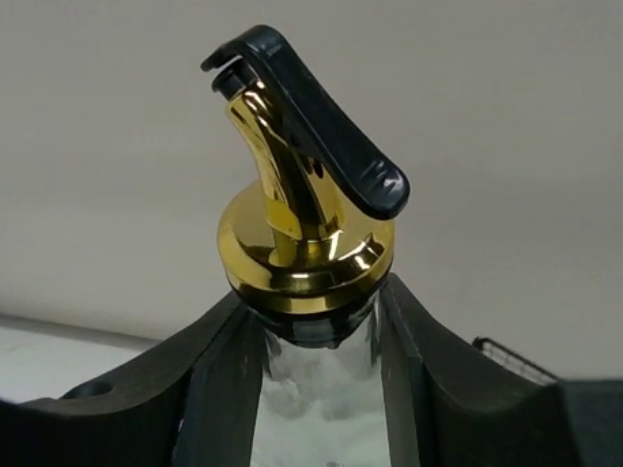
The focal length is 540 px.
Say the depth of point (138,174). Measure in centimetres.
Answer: 57 cm
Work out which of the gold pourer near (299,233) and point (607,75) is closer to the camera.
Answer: the gold pourer near (299,233)
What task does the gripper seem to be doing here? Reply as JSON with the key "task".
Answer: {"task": "gripping or handling a clear container by its neck"}
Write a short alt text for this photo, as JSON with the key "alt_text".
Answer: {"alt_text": "Two dark gripper fingers around a clear container topped with a shiny metallic spout, against a pale background"}
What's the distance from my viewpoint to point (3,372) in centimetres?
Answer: 73 cm
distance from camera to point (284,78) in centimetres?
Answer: 8 cm
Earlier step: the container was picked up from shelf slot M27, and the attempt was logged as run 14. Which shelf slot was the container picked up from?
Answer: The container was picked up from shelf slot M27.
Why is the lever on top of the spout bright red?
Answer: It isn't red; the lever is black.
